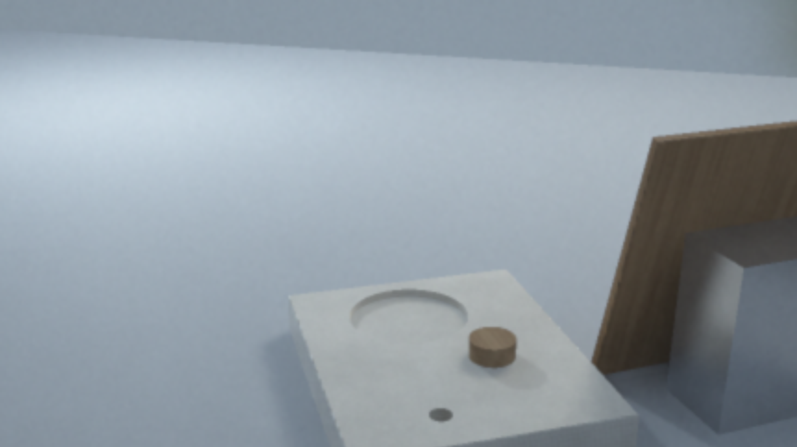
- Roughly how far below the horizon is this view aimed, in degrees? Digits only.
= 22
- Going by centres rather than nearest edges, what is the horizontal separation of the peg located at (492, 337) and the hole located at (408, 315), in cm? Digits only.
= 5.0
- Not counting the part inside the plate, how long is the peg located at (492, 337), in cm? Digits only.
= 0.9
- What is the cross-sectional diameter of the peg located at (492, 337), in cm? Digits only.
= 2.0
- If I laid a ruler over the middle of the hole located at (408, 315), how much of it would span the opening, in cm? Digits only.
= 5.3
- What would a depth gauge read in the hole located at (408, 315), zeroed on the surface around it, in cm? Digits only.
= 0.4
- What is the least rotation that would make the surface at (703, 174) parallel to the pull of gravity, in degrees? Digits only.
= 15
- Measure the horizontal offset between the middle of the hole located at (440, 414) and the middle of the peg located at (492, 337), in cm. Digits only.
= 4.9
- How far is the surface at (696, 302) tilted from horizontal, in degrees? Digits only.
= 90
